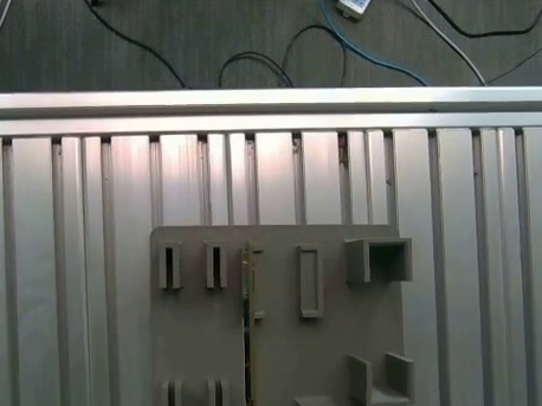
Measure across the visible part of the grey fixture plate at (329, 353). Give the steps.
True size ≈ 20.6 cm
Edge pixels: (153, 348), (403, 343)
Size in pixels = √((403 - 153)² + (348 - 343)²) = 250 px
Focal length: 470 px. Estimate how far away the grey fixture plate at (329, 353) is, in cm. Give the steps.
Distance from the camera = focal length · true size / size in pixels = 470 · 20.6 / 250 = 38.7 cm
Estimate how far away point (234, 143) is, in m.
0.391
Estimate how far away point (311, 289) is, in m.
0.377
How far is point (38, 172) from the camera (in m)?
0.380
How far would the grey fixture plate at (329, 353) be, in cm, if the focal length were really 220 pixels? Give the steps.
Distance from the camera = focal length · true size / size in pixels = 220 · 20.6 / 250 = 18.1 cm
